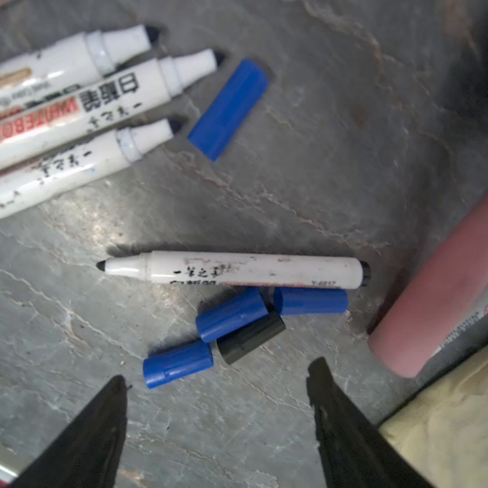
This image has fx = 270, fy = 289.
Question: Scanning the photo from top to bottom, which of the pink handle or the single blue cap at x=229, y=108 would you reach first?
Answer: The single blue cap

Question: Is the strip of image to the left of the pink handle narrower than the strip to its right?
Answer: No

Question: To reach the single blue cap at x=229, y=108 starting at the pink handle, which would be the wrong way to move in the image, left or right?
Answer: Right

